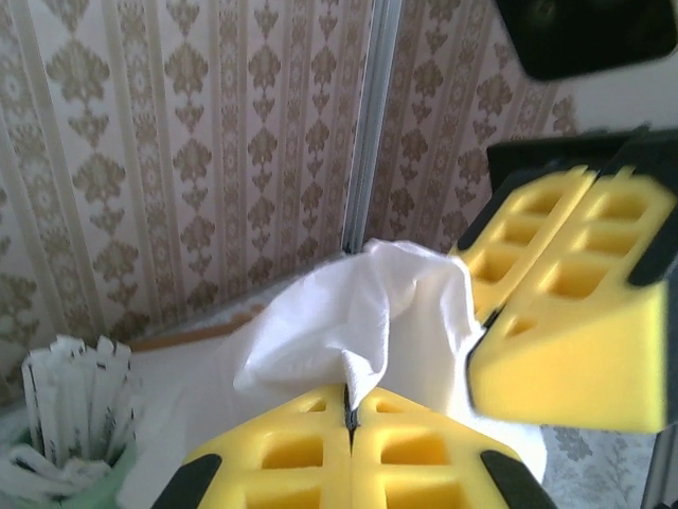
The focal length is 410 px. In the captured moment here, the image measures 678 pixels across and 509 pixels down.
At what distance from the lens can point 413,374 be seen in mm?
93

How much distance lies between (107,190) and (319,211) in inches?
18.71

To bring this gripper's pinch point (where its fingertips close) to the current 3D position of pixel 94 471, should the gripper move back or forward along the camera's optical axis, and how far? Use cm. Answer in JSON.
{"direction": "forward", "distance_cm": 25.7}

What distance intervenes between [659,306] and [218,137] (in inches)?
27.09

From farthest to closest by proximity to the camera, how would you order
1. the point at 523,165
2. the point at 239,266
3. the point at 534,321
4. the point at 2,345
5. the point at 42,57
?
1. the point at 239,266
2. the point at 2,345
3. the point at 42,57
4. the point at 523,165
5. the point at 534,321

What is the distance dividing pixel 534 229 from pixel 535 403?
1.68 inches

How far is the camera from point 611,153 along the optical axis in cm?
11.6

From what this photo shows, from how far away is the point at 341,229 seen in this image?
1.07m

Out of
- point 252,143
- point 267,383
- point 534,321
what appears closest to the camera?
point 534,321

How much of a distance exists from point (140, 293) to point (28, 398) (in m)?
0.32

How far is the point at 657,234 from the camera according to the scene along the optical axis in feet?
0.27

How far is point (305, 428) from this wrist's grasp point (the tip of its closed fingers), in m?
0.02

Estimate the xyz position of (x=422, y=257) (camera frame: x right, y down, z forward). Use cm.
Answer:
(1.8, 0.0, 9.5)

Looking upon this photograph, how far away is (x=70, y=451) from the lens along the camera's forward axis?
383 mm

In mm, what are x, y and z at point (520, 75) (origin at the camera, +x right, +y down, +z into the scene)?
(306, -308, 703)

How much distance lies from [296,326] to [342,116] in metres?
0.83

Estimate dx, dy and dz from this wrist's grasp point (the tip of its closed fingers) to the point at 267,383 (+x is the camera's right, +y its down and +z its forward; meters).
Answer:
(-0.021, -0.001, 0.013)

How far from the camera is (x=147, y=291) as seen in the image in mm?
702

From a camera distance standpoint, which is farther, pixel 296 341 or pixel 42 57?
pixel 42 57

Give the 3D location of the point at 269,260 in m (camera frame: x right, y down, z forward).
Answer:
(-0.160, 0.011, 0.908)

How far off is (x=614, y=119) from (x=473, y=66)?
0.874ft

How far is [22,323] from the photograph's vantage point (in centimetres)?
57.0

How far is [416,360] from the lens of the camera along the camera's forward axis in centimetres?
9.2

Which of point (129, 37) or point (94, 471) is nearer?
point (94, 471)

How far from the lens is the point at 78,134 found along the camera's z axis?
1.716ft

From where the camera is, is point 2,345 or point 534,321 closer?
point 534,321

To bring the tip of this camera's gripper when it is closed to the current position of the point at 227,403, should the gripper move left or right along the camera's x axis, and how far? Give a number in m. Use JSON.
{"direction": "left", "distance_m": 0.034}
